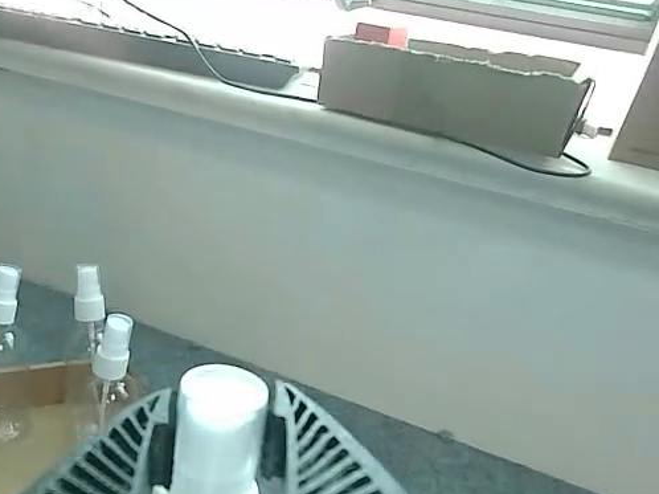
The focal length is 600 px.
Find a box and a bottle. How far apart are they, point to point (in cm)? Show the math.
Box: pixel (478, 96), depth ≈ 39.9 cm
Bottle: pixel (1, 367), depth ≈ 44.9 cm
Offset across the image ≈ 38.7 cm
Depth offset = 44.9 - 39.9 = 5.0 cm
Distance = √(offset across the image² + depth offset²) = √(38.7² + 5.0²) = 39.0 cm
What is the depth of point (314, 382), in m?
0.59
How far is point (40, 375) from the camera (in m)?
0.50
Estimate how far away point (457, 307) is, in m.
0.50
